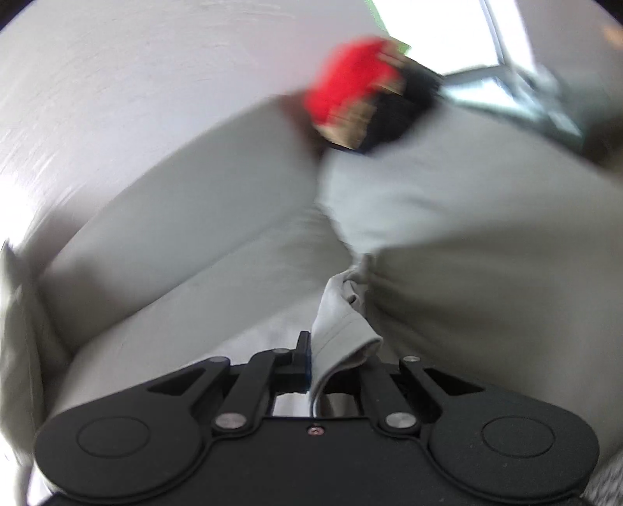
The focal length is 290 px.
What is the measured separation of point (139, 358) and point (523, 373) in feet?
1.806

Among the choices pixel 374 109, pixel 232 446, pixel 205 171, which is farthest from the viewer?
pixel 205 171

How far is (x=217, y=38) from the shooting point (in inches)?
19.65

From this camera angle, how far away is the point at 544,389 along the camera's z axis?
135 mm

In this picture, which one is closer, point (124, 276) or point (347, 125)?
point (347, 125)

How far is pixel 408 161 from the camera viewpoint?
38.5cm

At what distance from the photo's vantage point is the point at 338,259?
16.39 inches

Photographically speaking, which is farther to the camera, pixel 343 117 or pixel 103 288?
pixel 103 288

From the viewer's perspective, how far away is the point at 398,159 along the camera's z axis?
0.405m

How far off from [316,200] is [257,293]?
0.791ft

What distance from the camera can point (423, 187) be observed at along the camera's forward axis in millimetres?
332

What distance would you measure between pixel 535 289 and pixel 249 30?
749mm

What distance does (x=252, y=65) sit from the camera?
55.9cm

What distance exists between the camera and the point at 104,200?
2.146ft

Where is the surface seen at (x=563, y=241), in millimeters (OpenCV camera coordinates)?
(194, -22, 167)

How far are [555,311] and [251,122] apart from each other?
600mm

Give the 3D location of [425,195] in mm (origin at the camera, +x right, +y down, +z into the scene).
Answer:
(129, -88, 322)
